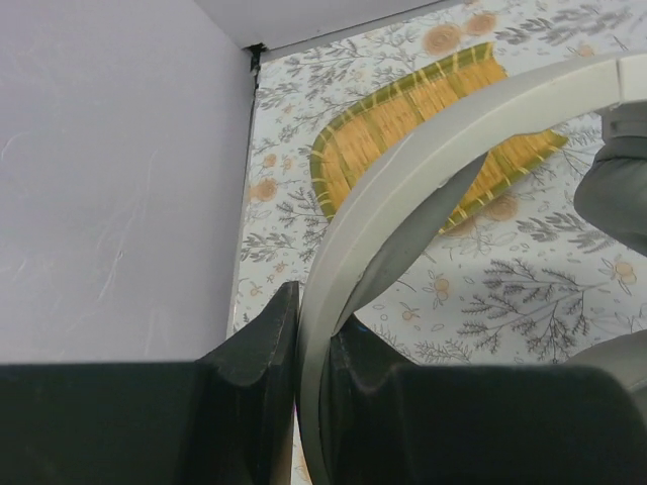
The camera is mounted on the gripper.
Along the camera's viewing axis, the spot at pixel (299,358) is 4.2 inches out.
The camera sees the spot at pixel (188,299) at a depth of 17.6 inches.
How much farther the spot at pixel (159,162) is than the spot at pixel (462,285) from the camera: 2.6 inches.
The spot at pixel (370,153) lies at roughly 16.5 inches from the camera.
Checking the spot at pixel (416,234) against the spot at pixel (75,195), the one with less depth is the spot at pixel (416,234).
